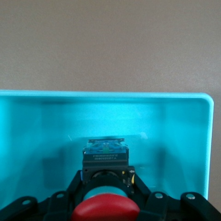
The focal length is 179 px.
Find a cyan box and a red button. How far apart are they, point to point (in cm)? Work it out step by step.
Cyan box: pixel (95, 95), depth ≈ 11.6 cm
Red button: pixel (107, 209), depth ≈ 8.6 cm
Gap across the image ≈ 5.9 cm
Depth gap = 11.6 - 8.6 = 3.0 cm
Total distance = √(gap across the image² + depth gap²) = √(5.9² + 3.0²) = 6.6 cm
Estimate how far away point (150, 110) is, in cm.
18.0
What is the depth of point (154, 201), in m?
0.10
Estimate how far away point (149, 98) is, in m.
0.13
